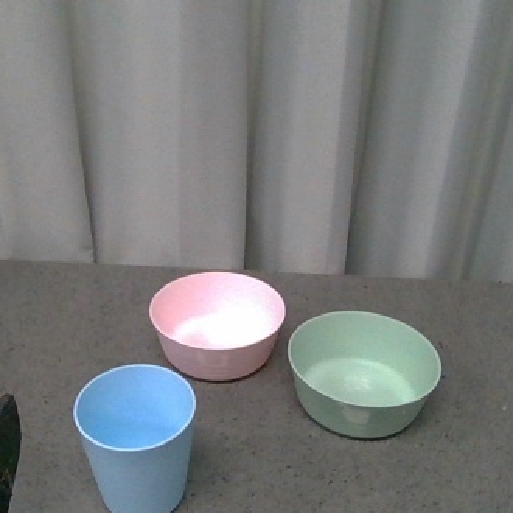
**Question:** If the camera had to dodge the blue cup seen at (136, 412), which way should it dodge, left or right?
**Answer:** right

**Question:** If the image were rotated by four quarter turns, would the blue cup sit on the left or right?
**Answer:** left

